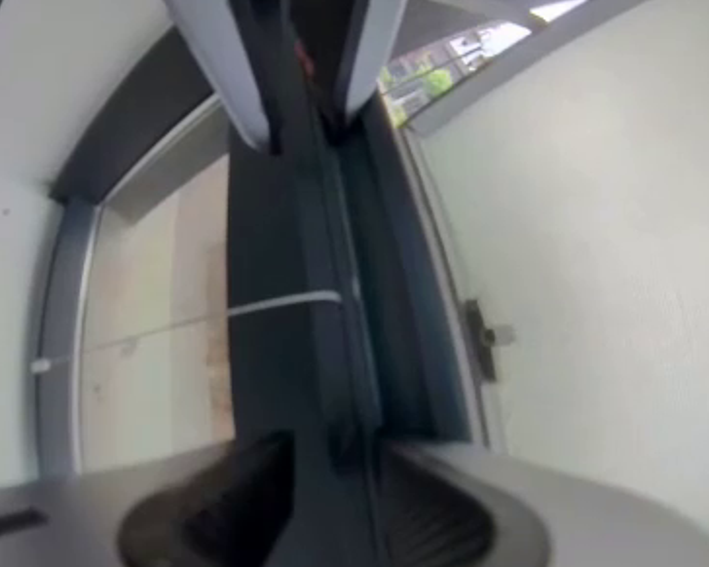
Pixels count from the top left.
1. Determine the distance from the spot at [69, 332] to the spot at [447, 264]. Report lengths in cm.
around 73.1 centimetres
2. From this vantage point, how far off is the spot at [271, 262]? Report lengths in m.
around 0.152 metres
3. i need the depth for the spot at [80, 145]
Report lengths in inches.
around 16.4 inches
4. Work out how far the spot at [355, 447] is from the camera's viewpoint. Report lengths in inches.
around 4.4 inches
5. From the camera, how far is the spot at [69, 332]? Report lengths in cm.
around 44.4 centimetres
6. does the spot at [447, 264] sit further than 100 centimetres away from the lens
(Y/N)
N
